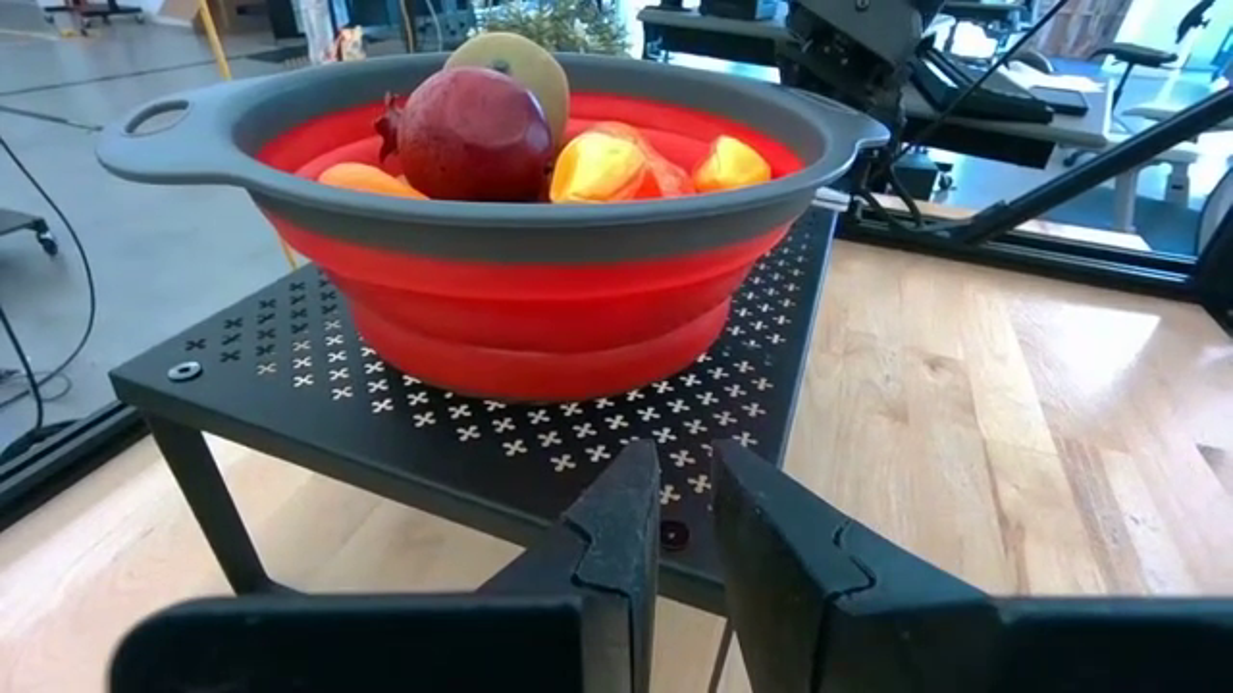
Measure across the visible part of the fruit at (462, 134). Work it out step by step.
True size: about 5.3 cm
Edge pixels: (382, 134), (550, 134)
Apparent size = 550 - 382 = 168 px
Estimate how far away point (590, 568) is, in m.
0.063
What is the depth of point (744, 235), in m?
0.152
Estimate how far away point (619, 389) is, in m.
0.194
